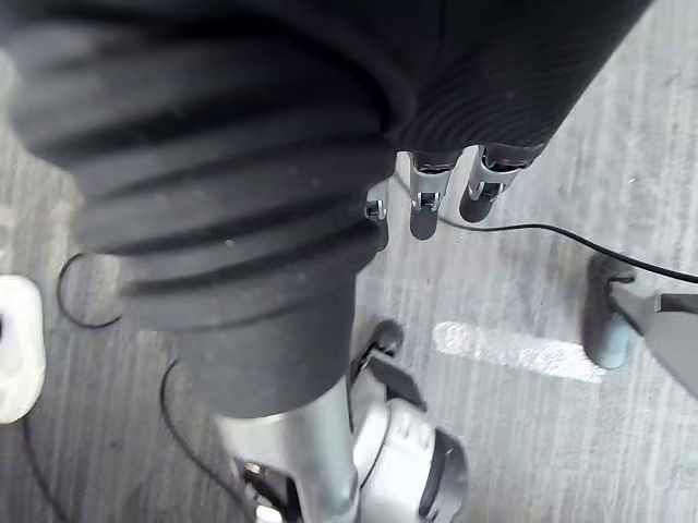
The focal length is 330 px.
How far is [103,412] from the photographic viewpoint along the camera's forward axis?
2.357 ft

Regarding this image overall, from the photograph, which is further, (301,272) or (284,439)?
(284,439)

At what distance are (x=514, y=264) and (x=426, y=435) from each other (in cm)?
49.3

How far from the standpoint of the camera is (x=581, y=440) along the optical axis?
2.128 ft

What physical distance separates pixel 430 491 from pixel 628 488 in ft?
2.369

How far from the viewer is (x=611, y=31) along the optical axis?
0.075 meters

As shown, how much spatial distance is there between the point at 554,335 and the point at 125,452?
0.930m

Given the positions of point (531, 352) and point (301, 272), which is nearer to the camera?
point (301, 272)

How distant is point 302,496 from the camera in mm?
140

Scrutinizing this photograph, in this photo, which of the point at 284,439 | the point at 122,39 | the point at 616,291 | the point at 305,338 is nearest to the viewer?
the point at 122,39

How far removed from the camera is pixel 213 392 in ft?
0.284

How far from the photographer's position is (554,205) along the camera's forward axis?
24.67 inches

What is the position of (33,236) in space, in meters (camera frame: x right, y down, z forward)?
(-0.658, -0.081, 0.700)

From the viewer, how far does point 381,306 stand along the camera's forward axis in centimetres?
65.1

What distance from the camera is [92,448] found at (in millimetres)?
727

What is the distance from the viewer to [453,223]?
0.634 m

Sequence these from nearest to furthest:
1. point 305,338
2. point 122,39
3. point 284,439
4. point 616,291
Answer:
point 122,39 < point 305,338 < point 284,439 < point 616,291

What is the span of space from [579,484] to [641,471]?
0.128m

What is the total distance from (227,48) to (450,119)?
0.264 ft

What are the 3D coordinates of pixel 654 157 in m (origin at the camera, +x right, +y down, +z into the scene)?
(0.594, -0.223, 0.617)

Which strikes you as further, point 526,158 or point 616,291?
point 616,291

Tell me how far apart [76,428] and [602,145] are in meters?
1.228

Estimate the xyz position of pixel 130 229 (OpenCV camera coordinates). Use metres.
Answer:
(-0.036, -0.008, 0.056)
